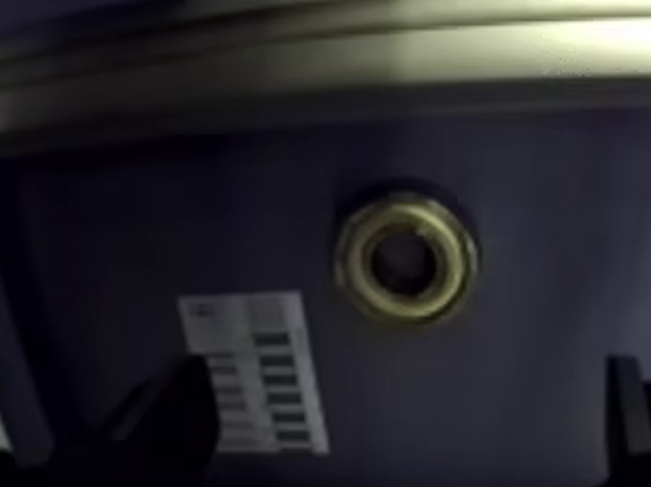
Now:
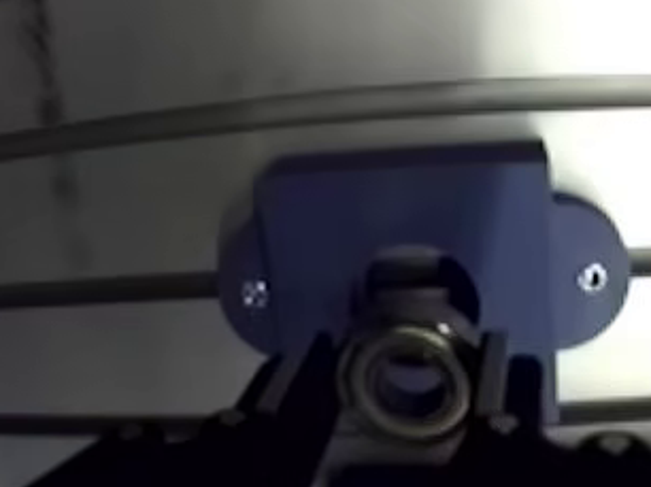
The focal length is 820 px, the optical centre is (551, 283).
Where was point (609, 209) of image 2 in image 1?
out of view
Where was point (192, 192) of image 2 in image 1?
out of view
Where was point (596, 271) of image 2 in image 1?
out of view
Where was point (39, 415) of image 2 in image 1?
out of view
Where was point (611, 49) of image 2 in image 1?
out of view
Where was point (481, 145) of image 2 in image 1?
out of view
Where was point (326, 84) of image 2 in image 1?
out of view
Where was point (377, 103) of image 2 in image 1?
out of view
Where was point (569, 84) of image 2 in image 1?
out of view
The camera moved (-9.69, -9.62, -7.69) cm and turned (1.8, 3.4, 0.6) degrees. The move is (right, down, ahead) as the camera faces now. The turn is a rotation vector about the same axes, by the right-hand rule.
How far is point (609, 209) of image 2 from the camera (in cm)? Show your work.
Same point in image 1: out of view, so can't triangulate
Depth ≈ 23.1 cm
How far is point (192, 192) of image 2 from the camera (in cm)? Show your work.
Same point in image 1: out of view, so can't triangulate
Depth ≈ 22.1 cm
